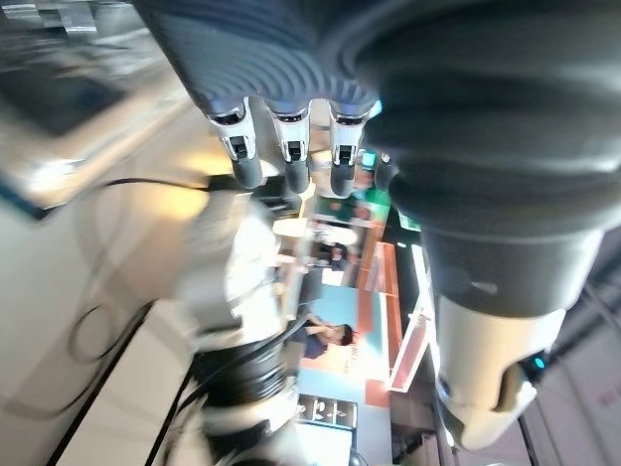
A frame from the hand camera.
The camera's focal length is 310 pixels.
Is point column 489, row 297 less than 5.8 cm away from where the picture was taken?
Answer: no
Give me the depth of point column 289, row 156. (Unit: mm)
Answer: Its depth is about 183 mm.
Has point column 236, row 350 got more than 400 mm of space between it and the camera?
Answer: no
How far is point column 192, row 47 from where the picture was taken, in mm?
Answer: Approximately 83 mm.
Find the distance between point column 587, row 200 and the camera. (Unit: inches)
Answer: Depth: 2.2 in.
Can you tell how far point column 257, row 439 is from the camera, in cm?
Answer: Depth: 24.7 cm.
